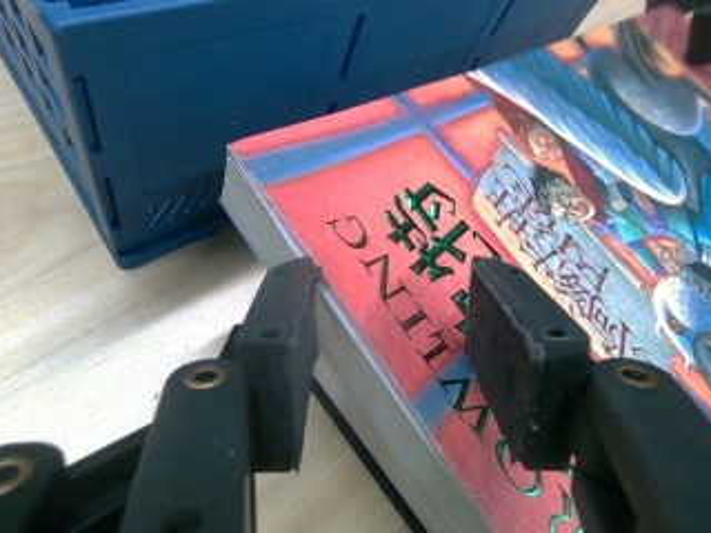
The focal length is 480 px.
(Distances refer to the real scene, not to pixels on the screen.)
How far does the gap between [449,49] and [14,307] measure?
18.3 centimetres

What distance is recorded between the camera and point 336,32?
0.466 ft

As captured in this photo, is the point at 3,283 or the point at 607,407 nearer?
the point at 607,407

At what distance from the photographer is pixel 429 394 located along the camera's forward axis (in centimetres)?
9.1

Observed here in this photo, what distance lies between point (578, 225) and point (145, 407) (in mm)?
140

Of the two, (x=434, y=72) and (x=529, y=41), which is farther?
(x=529, y=41)

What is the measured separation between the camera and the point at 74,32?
94 mm

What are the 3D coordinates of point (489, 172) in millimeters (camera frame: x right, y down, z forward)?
(36, -26, 131)

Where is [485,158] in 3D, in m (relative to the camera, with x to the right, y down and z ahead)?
(0.036, -0.030, 0.133)

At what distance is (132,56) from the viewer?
106 mm

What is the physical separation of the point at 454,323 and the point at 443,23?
124 millimetres

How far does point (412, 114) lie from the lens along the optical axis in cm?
13.2

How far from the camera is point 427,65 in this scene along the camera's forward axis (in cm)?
19.1

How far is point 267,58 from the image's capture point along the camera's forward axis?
133 mm

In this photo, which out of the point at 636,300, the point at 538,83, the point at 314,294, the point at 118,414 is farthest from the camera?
the point at 538,83

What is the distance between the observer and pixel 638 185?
0.158m

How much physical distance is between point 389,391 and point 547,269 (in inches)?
2.09

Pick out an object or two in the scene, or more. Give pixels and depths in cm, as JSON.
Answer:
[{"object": "book", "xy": [587, 189], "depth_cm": 14.4}]
